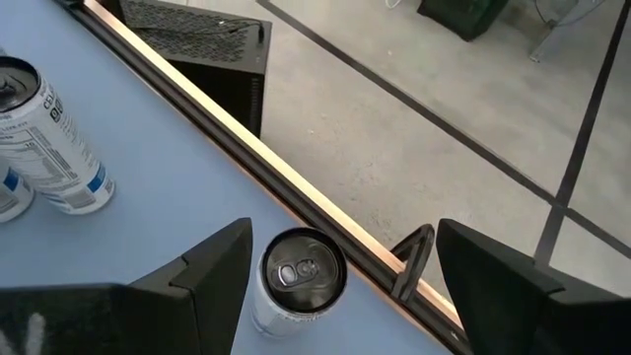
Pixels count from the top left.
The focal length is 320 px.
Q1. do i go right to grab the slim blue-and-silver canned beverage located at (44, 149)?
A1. no

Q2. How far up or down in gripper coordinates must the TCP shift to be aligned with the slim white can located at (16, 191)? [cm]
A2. For the arm to point straight at the slim white can located at (16, 191), its up/down shift in the gripper frame is 6 centimeters down.

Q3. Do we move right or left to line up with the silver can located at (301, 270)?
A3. Horizontally, the silver can located at (301, 270) is offset from the gripper to the left.

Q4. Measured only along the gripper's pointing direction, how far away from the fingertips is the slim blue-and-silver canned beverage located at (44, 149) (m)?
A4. To be level with the slim blue-and-silver canned beverage located at (44, 149), the gripper must still advance 0.14 meters.

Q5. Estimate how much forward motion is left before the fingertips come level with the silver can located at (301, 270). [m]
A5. Along the tool axis, the silver can located at (301, 270) sits beyond the tool tip by 0.07 meters.

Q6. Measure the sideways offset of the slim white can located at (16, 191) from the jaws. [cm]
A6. The TCP must translate sideways to align with the slim white can located at (16, 191), by 30 centimeters left.

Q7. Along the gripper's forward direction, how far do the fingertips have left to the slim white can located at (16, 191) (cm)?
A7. The gripper's remaining advance to be level with the slim white can located at (16, 191) is 18 centimeters.

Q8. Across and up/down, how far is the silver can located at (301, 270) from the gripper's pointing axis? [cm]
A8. To center the silver can located at (301, 270) on the tool axis, the gripper moves 2 centimeters left and 7 centimeters down.

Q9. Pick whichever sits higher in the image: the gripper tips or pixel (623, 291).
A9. In the image, the gripper tips appear higher than pixel (623, 291).

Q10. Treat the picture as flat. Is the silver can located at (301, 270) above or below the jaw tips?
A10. In the picture, the silver can located at (301, 270) is below the jaw tips.

